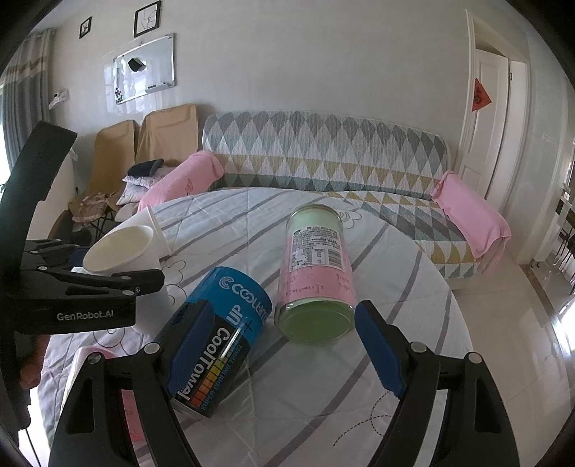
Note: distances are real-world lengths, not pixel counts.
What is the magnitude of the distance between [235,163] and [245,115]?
30.7 cm

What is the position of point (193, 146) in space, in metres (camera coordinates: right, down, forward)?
(-0.577, -0.634, 1.231)

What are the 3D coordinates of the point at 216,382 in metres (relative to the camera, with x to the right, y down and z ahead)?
(-0.043, 0.087, 0.118)

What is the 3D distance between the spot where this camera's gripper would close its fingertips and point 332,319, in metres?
0.046

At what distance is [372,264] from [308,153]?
1054mm

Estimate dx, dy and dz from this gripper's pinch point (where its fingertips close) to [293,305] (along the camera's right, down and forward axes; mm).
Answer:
(6, 5, 21)

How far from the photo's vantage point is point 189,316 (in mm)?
91

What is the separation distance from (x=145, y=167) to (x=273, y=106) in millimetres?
869

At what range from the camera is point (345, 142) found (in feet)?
3.687

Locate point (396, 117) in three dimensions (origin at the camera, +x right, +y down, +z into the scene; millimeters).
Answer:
(739, -844, 1136)

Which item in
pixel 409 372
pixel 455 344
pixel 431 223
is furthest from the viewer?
pixel 431 223

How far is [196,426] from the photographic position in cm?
11.6

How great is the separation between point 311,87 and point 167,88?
96.9cm

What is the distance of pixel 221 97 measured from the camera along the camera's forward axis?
3.741 ft

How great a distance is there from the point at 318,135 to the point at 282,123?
21.6 cm

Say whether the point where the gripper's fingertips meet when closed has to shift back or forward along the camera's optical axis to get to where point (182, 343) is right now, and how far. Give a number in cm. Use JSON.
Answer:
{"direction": "back", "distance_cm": 5.5}

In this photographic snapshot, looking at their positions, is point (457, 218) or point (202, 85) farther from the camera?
point (202, 85)

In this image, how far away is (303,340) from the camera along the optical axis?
174 millimetres

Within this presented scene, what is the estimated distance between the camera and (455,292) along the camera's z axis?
3.429 feet

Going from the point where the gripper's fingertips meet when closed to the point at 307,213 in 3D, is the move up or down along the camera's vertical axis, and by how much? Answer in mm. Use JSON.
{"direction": "up", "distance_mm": 71}

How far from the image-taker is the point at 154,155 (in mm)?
1279

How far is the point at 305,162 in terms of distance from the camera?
118.1 centimetres

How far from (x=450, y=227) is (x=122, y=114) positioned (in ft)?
7.713

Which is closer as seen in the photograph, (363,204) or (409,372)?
(409,372)

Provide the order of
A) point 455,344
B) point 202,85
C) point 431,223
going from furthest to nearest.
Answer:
point 202,85, point 431,223, point 455,344

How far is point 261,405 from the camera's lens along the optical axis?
0.447 feet
